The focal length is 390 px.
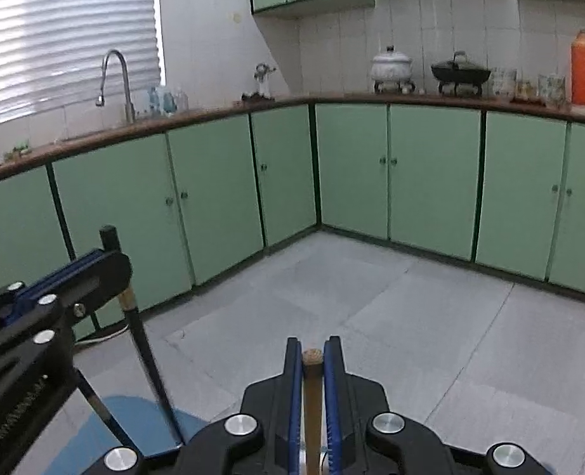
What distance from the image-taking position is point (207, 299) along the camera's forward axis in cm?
170.4

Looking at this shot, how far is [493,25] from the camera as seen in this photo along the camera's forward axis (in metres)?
1.66

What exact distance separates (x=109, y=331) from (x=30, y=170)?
0.73m

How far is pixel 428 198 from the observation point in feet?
5.75

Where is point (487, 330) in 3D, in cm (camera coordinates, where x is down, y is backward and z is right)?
(34.7, -130.0, 72.8)

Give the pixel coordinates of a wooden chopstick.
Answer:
[310,445]

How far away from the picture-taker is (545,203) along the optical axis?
134.3cm

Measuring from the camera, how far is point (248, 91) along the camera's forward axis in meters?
2.36

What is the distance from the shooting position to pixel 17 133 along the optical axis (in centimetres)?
143.0

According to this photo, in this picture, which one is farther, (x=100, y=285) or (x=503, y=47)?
(x=503, y=47)

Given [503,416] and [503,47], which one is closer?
[503,416]

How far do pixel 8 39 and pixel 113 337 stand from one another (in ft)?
4.79

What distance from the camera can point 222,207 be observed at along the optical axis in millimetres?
1745

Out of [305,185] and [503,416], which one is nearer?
[503,416]

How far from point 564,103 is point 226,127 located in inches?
57.72

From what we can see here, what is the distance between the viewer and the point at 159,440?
41.4 centimetres

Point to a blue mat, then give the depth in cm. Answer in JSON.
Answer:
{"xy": [83, 444], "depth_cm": 39.8}

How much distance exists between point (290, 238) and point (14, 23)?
6.267 feet

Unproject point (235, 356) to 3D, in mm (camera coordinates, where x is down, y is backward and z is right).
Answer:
(418, -1326, -206)
